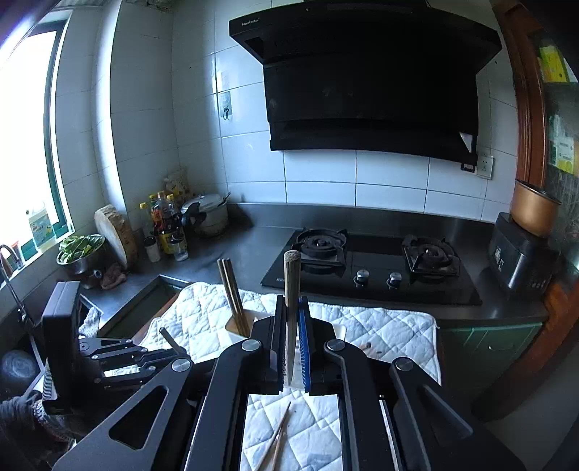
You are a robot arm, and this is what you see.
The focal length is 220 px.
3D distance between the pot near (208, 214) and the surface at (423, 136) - 0.99 m
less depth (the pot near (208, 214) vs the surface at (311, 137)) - the surface at (311, 137)
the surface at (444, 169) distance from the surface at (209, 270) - 1.06 m
